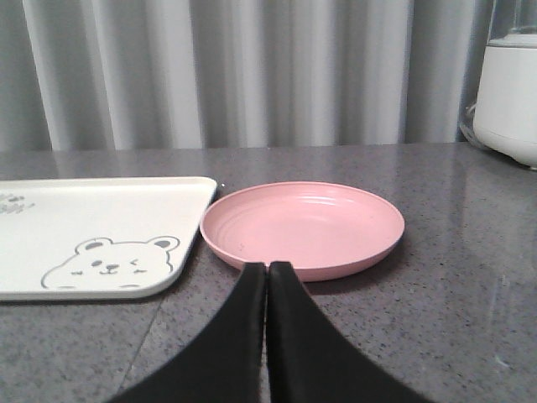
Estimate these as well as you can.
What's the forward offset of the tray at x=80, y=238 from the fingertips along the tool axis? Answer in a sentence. The along-axis distance from the fingertips to the tray at x=80, y=238 works out to 28.8 centimetres.
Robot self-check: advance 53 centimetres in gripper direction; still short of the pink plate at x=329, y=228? No.
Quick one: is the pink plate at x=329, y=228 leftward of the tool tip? No.
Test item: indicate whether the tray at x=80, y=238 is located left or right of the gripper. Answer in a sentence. In this image, the tray at x=80, y=238 sits on the gripper's left.
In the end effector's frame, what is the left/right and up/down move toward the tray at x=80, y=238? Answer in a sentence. The sideways and vertical offset from the gripper's axis to the tray at x=80, y=238 is 19.0 centimetres left and 13.3 centimetres down.
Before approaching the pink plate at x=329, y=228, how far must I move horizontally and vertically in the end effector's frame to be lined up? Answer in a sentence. To center the pink plate at x=329, y=228 on the tool axis, the gripper moves 6.6 centimetres right and 12.1 centimetres down.
